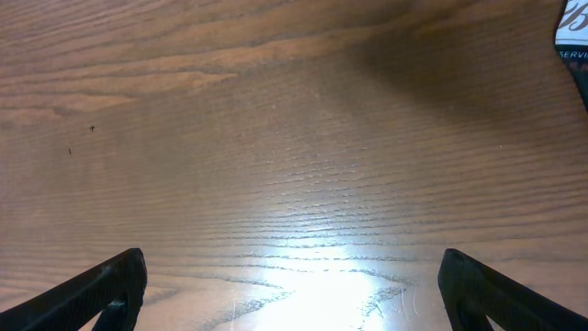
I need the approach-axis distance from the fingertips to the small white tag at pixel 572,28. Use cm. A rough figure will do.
13 cm
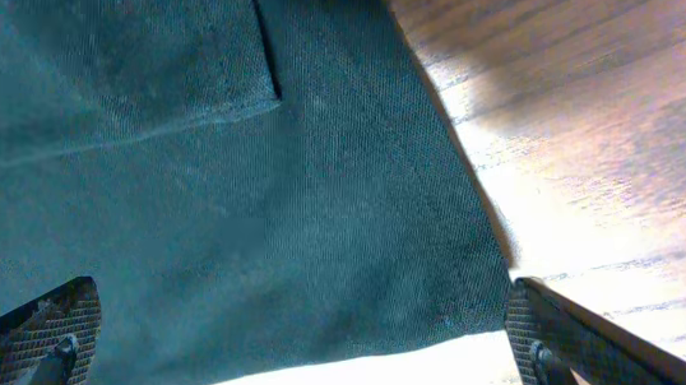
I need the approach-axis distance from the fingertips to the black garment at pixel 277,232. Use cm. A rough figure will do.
6 cm
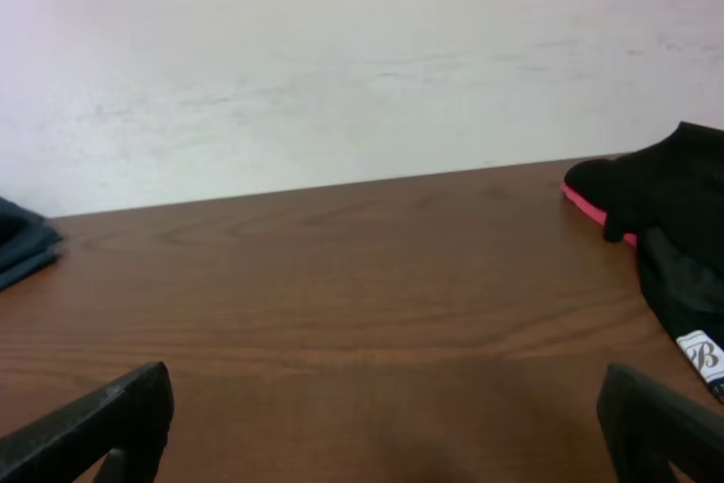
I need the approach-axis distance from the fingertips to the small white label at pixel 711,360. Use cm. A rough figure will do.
15 cm
